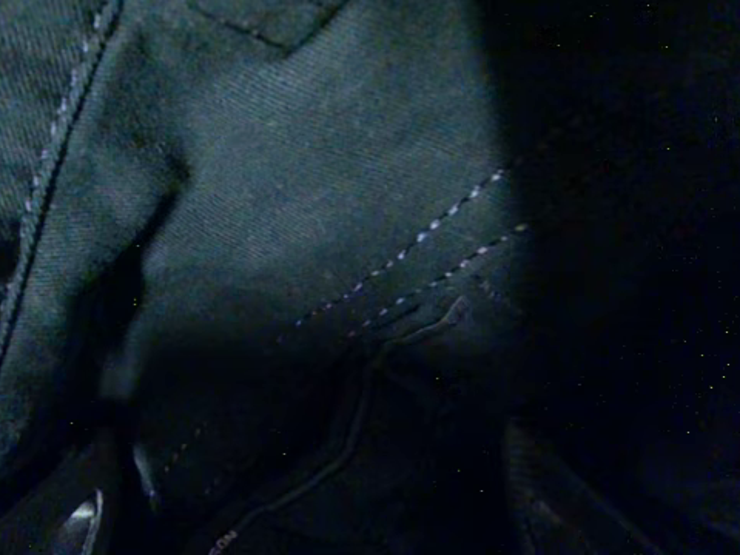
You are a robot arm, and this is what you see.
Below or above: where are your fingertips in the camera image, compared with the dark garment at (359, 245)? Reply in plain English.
In the camera image, the fingertips are below the dark garment at (359, 245).

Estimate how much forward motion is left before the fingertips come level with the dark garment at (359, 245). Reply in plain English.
Approx. 1.8cm.

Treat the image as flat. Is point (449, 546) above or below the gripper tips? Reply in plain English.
Point (449, 546) appears below the gripper tips in the image.

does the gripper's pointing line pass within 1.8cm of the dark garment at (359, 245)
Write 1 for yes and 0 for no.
0

